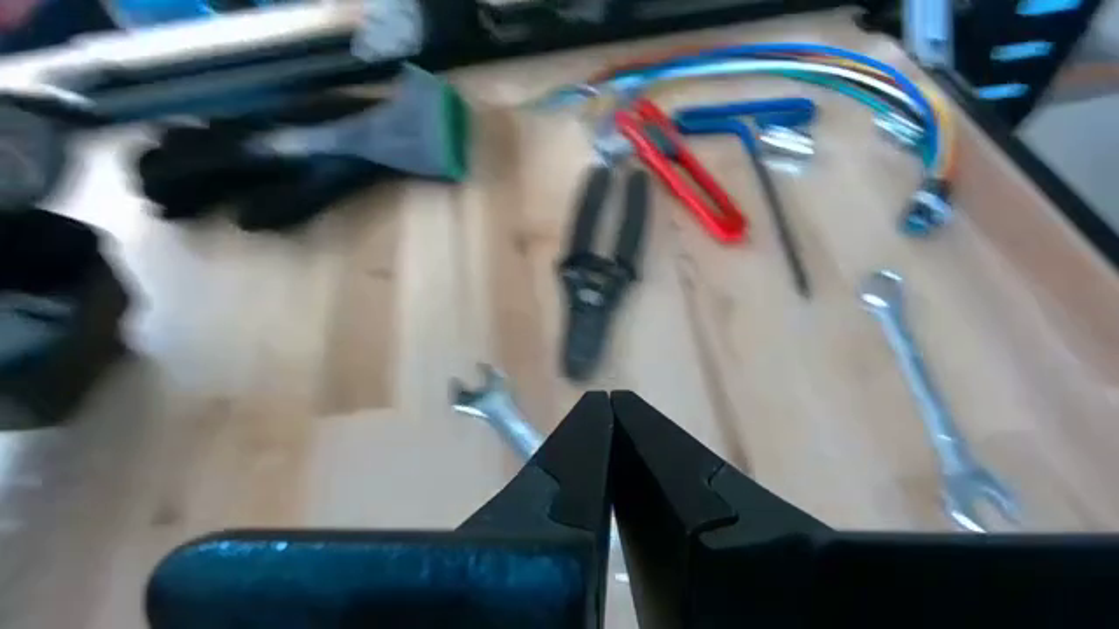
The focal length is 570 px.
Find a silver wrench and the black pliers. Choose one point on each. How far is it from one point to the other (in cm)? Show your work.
Silver wrench: at (969, 483), depth: about 25.1 cm
Black pliers: at (597, 276), depth: about 33.3 cm
Gap in the image plane: about 18.9 cm
Depth gap = 33.3 - 25.1 = 8.2 cm
Distance = sqrt(gap in the image plane^2 + depth gap^2) = sqrt(18.9^2 + 8.2^2) = 20.6 cm
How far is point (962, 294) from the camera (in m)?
0.310
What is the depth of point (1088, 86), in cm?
156.6
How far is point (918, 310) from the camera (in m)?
0.307
